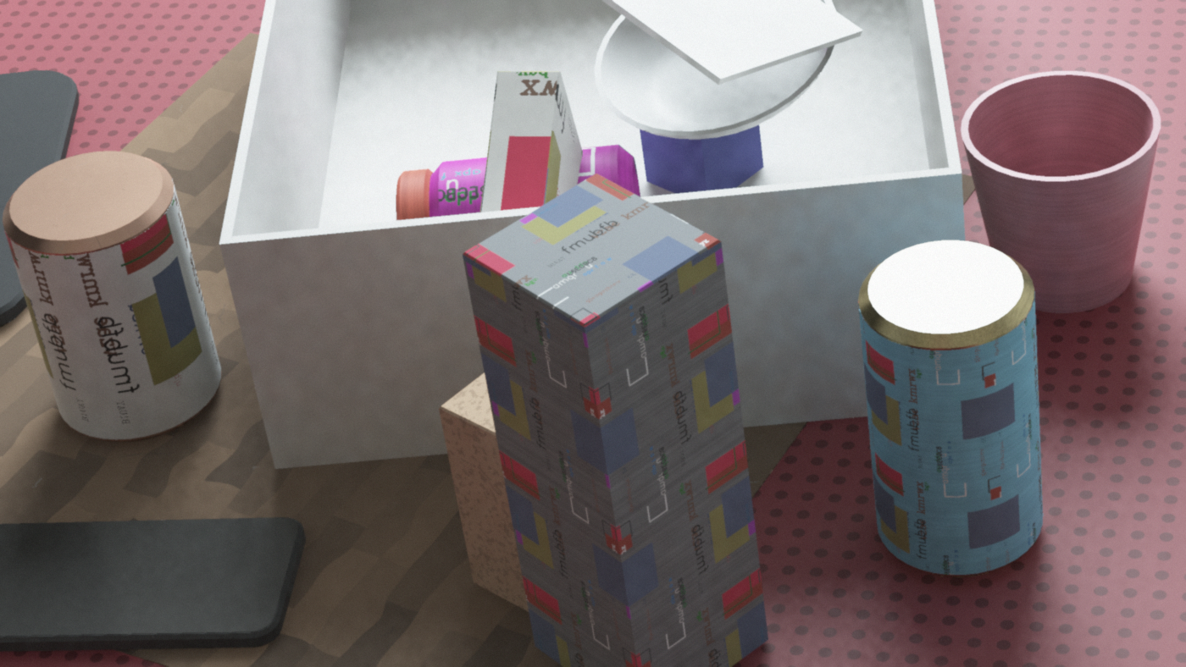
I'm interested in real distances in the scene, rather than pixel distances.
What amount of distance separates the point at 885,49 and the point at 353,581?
434 millimetres

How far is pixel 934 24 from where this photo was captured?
1.238 m

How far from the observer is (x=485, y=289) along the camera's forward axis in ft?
3.349

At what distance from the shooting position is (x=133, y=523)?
1.215 metres

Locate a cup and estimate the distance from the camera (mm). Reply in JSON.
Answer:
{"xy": [1072, 213], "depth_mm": 1221}

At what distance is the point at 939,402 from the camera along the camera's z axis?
108.2 centimetres

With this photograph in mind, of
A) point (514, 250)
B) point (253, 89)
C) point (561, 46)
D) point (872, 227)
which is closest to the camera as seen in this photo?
point (514, 250)

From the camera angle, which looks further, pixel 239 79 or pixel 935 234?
pixel 239 79

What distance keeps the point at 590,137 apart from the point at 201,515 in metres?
0.304

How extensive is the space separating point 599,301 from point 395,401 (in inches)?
9.97

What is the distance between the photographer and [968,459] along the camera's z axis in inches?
43.24

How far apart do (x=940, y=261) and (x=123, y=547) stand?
0.362m

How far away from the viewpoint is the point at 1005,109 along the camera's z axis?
1.274 m

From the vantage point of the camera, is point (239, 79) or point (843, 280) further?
point (239, 79)

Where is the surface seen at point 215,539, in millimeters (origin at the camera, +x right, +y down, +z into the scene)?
(-157, 86, 1201)

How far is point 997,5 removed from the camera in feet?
4.830

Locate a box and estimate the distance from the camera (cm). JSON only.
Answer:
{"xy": [620, 432], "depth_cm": 101.3}

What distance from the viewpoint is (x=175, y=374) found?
125.8 centimetres

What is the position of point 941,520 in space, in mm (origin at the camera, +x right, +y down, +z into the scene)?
(135, 72, 1118)
